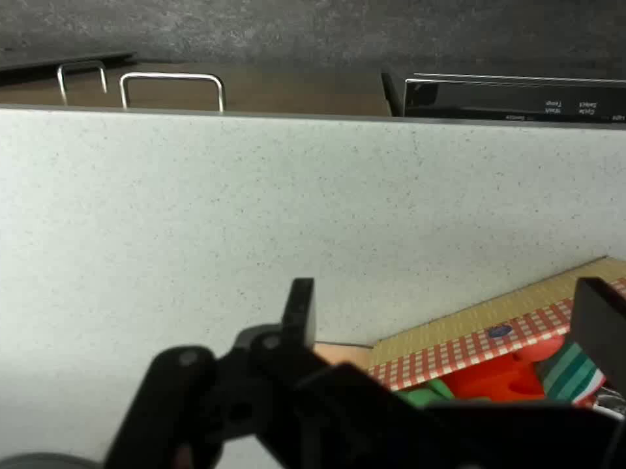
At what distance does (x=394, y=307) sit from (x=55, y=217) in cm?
32.5

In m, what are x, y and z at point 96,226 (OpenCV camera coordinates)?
(-0.198, -0.007, 0.456)

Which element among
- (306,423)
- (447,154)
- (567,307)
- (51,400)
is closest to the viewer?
(306,423)

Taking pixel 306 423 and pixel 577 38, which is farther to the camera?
pixel 577 38

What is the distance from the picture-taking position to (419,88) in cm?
44.7

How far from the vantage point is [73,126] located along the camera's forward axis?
0.42 metres

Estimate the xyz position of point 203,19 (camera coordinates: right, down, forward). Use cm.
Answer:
(-25.8, -51.3, 116.3)

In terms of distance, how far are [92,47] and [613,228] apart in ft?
4.05

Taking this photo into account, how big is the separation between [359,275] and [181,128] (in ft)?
0.67

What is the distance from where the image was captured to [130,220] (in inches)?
17.71

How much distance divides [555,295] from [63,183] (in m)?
0.44

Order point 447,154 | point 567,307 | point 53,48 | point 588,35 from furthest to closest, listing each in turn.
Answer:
point 53,48 > point 588,35 > point 447,154 > point 567,307

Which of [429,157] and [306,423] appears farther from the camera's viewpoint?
[429,157]

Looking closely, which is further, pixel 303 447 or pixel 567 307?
pixel 567 307

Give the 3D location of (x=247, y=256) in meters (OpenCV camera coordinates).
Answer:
(-0.061, 0.021, 0.452)

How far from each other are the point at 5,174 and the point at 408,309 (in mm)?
384

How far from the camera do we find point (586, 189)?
38.8cm

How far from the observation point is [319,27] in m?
1.14

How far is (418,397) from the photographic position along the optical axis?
386 mm

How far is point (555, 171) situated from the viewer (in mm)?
386

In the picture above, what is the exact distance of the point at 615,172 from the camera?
380 mm

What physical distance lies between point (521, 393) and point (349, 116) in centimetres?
27.1

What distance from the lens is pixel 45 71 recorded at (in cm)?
73.4
